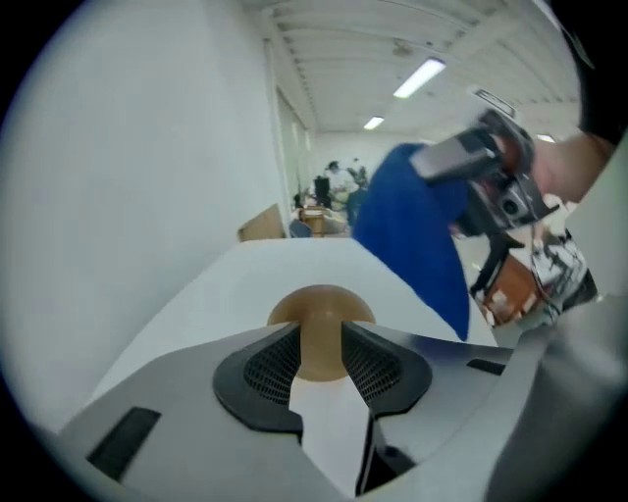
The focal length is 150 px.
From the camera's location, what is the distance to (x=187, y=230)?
0.409 metres

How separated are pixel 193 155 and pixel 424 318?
0.791 meters

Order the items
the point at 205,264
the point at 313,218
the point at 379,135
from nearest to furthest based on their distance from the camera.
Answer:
the point at 205,264, the point at 313,218, the point at 379,135

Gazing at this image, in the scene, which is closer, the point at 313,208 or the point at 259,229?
the point at 259,229

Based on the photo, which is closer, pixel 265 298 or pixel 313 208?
pixel 265 298

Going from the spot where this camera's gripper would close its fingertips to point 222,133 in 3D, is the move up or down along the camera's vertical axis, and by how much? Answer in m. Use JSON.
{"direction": "up", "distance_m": 0.600}

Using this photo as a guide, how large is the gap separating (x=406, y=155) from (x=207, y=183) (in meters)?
0.665

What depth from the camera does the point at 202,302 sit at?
0.804 ft

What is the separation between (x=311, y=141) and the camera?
417.2 centimetres

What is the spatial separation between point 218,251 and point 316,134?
5.187 meters

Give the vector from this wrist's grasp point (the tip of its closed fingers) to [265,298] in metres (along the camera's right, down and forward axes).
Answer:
(-0.102, 0.034, 0.143)

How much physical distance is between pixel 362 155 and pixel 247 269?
5.389 meters

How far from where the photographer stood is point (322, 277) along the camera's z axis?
295 mm

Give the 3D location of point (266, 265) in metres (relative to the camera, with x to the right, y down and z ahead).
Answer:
(-0.123, 0.036, 0.347)

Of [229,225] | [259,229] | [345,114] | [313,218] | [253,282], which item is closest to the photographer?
[253,282]

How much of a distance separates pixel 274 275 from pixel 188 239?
36.9cm

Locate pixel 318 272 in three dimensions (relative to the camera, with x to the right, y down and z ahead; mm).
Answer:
(2, 46, 312)

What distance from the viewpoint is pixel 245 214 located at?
0.783m

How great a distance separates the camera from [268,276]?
311 mm

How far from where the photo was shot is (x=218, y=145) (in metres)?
0.509

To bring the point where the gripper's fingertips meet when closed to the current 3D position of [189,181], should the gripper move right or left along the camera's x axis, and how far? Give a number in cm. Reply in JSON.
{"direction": "left", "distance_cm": 45.4}

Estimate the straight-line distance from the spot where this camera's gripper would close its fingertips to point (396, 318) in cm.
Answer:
15.5

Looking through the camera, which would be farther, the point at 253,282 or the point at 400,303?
the point at 253,282

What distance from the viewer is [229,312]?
22.6cm

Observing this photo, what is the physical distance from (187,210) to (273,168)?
0.956 metres

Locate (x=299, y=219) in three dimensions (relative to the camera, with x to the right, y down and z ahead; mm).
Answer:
(-260, -462, 2152)

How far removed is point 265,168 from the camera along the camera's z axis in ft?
3.338
